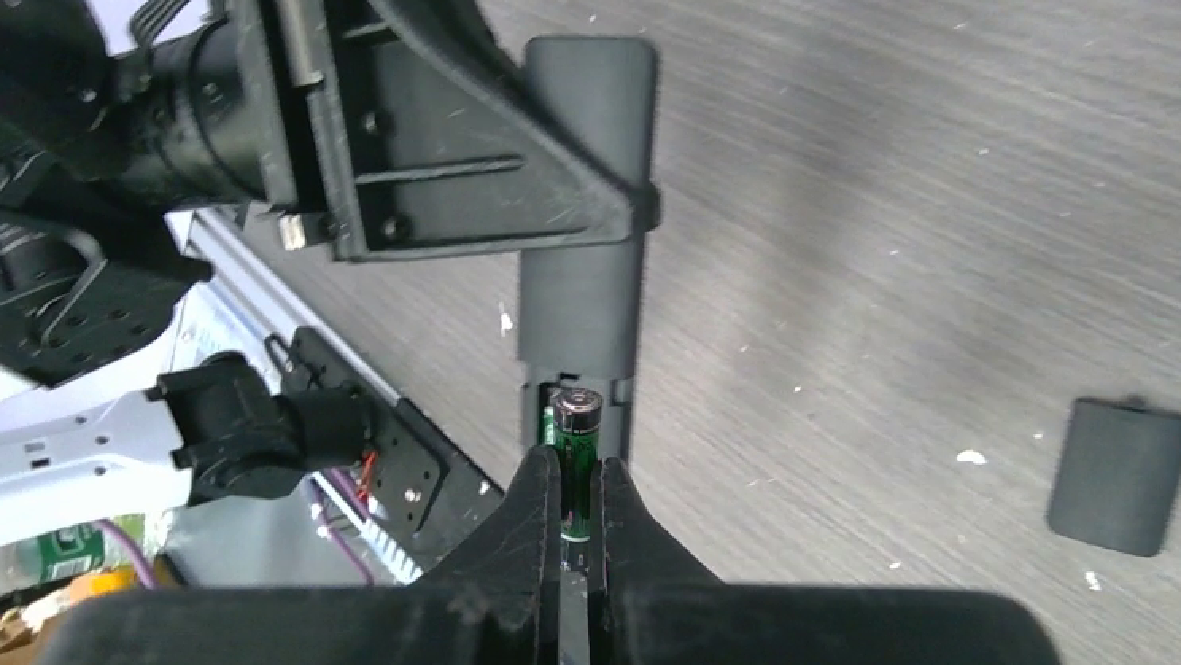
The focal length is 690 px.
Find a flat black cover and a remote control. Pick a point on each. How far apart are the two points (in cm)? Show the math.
Flat black cover: at (1121, 474), depth ≈ 26.7 cm
Remote control: at (582, 304), depth ≈ 20.1 cm
Gap across the image ≈ 21.8 cm
Depth gap = 26.7 - 20.1 = 6.6 cm
Straight-line distance = √(gap across the image² + depth gap²) = √(21.8² + 6.6²) = 22.8 cm
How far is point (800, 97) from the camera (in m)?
0.329
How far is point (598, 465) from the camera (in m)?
0.127
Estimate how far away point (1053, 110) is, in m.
0.273
